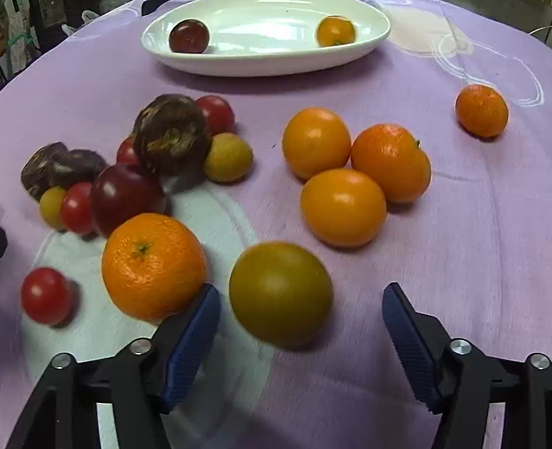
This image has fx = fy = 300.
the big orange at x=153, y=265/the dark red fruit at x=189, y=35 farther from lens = the dark red fruit
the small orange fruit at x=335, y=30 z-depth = 21 cm
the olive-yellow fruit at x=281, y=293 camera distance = 9 cm
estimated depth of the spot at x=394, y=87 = 21 cm
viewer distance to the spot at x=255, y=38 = 26 cm
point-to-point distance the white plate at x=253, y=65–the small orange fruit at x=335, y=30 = 9 cm
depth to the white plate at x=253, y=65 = 19 cm
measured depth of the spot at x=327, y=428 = 9 cm
